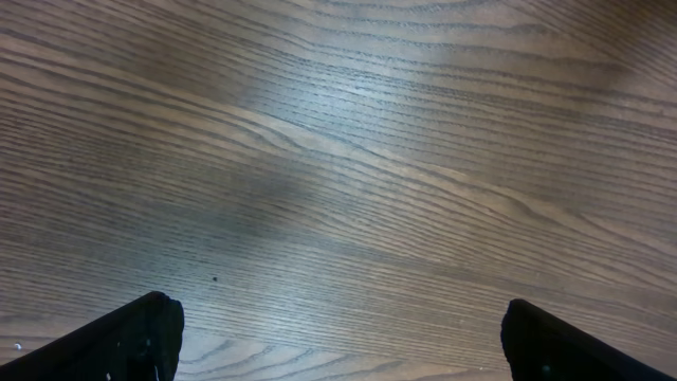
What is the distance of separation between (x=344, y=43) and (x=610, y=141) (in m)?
0.237

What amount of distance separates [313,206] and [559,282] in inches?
9.34

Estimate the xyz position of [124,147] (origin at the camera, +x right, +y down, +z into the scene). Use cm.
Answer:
(-13.0, -2.6, 20.5)

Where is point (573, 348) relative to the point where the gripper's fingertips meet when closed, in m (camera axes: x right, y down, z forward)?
(0.048, -0.002, -0.027)

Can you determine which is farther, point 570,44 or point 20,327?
point 570,44

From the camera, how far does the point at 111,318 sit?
75 millimetres

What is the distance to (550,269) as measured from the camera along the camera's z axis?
302 mm

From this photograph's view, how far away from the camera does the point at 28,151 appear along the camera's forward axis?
195 millimetres

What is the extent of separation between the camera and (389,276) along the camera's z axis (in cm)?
26.7

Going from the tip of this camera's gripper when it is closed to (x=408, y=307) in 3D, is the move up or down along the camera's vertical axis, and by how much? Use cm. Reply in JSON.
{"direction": "down", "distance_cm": 6.0}

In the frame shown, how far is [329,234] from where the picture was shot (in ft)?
0.811

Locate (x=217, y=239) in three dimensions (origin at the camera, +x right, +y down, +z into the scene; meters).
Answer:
(-0.083, 0.032, 0.230)

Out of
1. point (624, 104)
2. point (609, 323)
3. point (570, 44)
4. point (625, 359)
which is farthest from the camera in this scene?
point (609, 323)

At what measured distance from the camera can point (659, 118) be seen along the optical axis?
11.34 inches

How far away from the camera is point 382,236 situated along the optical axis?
25.7 centimetres

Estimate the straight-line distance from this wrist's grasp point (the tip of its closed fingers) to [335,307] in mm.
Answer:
177

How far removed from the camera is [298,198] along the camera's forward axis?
9.29 inches

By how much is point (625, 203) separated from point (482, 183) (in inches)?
5.90

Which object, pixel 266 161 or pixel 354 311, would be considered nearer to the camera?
pixel 266 161

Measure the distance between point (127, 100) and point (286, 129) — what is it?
0.093 meters

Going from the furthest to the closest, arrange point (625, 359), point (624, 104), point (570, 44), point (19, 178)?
point (624, 104) > point (570, 44) > point (19, 178) > point (625, 359)

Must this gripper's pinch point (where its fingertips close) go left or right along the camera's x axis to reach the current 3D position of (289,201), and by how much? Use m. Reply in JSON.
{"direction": "left", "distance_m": 0.034}

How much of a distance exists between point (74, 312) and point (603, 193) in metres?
0.415

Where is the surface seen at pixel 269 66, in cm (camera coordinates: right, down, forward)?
(-4.4, -7.7, 21.2)

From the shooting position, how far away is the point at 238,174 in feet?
0.732

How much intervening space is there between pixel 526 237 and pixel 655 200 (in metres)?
0.136
